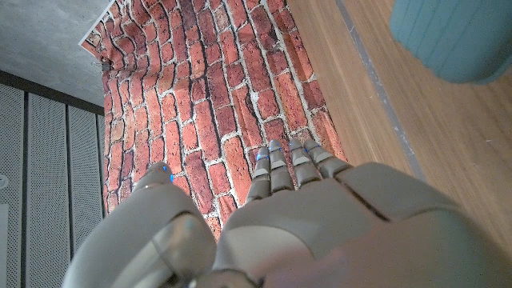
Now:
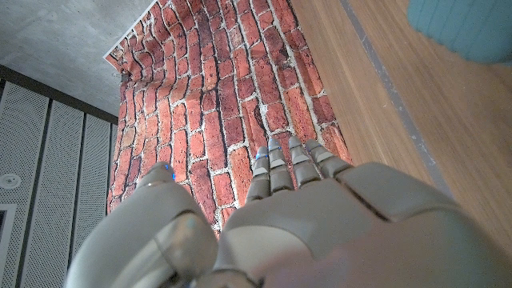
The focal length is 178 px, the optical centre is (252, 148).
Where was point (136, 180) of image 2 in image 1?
[131, 174]
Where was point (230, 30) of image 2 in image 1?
[215, 10]
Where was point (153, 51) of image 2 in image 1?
[133, 36]
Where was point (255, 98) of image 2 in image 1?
[245, 85]
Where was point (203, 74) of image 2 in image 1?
[190, 60]
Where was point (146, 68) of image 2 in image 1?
[127, 55]
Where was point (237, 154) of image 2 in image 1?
[230, 144]
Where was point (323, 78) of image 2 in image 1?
[313, 63]
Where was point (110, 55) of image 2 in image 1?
[87, 41]
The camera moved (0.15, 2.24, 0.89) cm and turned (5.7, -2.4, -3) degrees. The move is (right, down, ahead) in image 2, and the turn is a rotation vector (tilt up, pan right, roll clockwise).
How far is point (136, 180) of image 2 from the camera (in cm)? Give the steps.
Same point in image 1: (131, 174)
Lens distortion: small
With the camera's turn undone = (131, 174) rotated by (-5.7, 2.4, 3) degrees = (138, 185)
Disparity in y = 185 − 180 = 5 px, too small to triangulate
Depth by eye ≈ 62.5 cm
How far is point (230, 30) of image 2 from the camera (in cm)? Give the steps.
Same point in image 1: (215, 10)
Lens distortion: small, but non-square pixels can throw off triangulation
Depth by eye ≈ 77.7 cm
